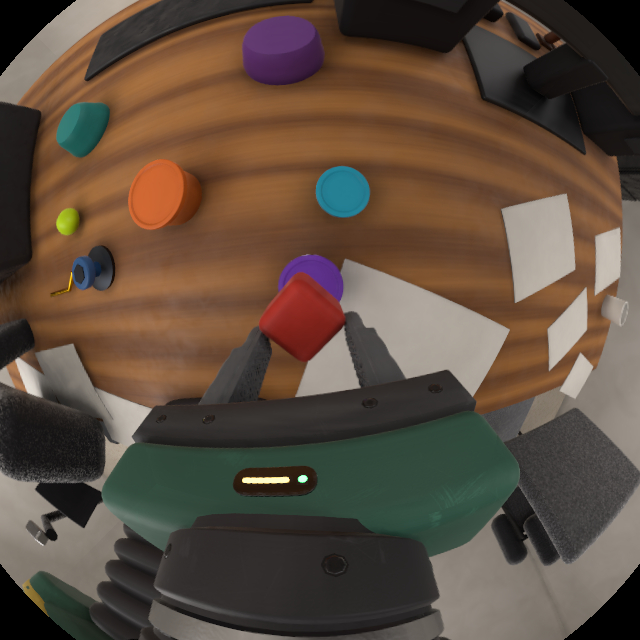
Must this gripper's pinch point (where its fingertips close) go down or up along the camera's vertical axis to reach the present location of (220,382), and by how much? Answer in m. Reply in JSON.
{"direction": "down", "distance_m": 0.020}

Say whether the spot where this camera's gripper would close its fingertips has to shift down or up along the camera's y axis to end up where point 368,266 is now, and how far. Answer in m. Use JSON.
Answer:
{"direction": "up", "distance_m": 0.078}

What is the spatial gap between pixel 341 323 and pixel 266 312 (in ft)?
0.17

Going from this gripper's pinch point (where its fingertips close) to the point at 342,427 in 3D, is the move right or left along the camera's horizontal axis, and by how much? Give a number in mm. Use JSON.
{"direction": "right", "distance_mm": 16}

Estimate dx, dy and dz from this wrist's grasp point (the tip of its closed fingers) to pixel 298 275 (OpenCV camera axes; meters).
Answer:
(-0.005, -0.042, -0.013)

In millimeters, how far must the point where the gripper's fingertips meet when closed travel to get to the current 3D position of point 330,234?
154

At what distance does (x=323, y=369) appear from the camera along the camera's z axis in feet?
1.13

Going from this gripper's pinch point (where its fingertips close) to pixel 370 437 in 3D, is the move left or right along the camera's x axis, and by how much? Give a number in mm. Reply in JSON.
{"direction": "right", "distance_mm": 23}

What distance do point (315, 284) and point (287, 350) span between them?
0.05 m

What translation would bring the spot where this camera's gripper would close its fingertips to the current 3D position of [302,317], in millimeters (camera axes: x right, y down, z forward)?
(-1, -12, -27)

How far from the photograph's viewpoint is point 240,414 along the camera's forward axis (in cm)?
6.9

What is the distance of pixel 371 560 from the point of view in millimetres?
23

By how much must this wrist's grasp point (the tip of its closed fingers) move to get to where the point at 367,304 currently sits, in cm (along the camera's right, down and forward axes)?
(7.3, -3.1, 12.8)

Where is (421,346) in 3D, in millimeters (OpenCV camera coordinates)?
(151, 39, 338)

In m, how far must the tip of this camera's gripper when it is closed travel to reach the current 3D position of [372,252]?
0.16

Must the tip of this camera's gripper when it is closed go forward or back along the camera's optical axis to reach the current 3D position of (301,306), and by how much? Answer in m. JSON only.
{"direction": "back", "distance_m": 0.029}

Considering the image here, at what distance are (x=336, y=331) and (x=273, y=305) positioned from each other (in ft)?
0.15

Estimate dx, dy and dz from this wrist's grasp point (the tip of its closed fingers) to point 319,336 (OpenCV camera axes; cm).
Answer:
(1.0, 0.1, -2.2)

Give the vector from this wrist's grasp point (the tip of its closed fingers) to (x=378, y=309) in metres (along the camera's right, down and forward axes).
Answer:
(0.088, -0.024, 0.131)

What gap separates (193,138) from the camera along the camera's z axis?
9.05 inches
